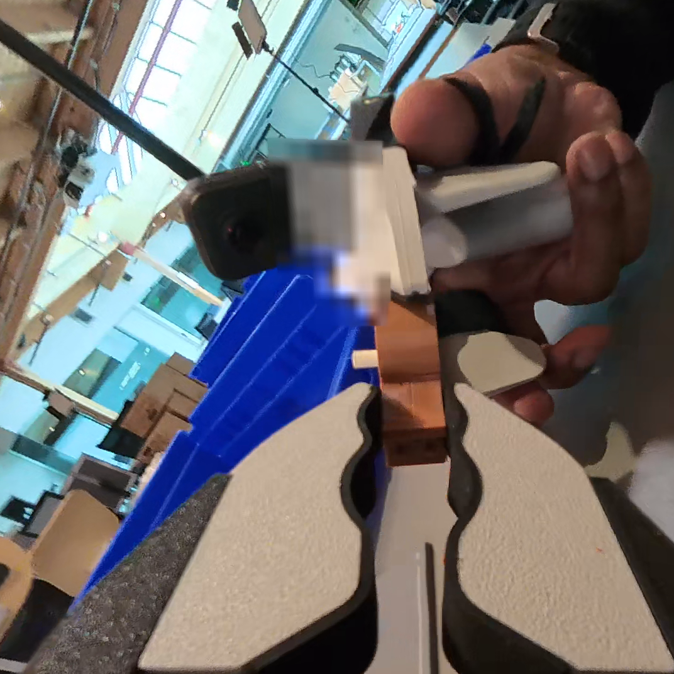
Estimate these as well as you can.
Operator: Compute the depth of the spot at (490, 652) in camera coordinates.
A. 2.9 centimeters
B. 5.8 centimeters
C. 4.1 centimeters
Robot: B
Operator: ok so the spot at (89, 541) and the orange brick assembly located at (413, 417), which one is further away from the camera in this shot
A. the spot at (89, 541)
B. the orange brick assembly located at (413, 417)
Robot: A
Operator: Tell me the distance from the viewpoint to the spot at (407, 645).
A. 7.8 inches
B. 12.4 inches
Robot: A
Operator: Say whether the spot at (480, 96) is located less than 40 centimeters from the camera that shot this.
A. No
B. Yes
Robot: B
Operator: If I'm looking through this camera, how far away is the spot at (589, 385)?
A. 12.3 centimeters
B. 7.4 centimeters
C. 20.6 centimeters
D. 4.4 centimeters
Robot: C
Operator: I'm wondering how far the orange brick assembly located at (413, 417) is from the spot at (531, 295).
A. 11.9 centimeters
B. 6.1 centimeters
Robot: A
